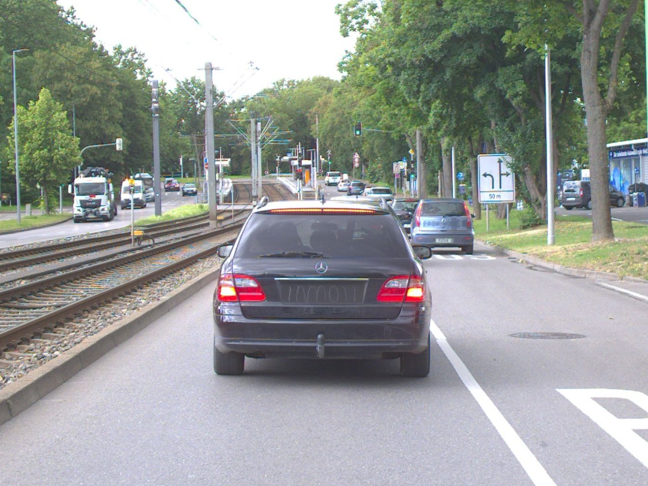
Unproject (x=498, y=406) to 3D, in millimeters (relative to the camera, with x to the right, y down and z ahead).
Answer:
(1269, 1176, 11679)

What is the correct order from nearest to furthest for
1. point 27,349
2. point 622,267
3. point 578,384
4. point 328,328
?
1. point 328,328
2. point 578,384
3. point 27,349
4. point 622,267

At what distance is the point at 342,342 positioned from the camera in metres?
12.0

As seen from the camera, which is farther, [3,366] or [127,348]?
[127,348]

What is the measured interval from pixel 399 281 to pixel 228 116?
201 ft

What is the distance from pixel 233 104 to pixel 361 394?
61.2 m

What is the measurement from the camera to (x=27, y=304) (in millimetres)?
21717

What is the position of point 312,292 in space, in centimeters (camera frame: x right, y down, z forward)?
(-9, 38, 1225)

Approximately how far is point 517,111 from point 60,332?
3711cm

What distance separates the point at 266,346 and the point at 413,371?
4.99 feet

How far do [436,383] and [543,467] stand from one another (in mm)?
4061

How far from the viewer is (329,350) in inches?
473

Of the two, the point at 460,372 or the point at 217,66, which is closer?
the point at 460,372

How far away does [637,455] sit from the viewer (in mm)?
9474

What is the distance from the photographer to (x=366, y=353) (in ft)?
39.8

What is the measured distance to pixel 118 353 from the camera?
15.1 m

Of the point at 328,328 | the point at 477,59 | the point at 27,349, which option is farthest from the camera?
the point at 477,59

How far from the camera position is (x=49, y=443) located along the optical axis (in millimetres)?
9775

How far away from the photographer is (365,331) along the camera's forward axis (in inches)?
475

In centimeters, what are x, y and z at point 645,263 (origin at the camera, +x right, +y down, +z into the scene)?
(587, 37, 2930)

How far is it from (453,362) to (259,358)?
2.72m

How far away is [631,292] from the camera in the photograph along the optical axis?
25063 millimetres

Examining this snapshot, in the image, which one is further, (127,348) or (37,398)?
(127,348)
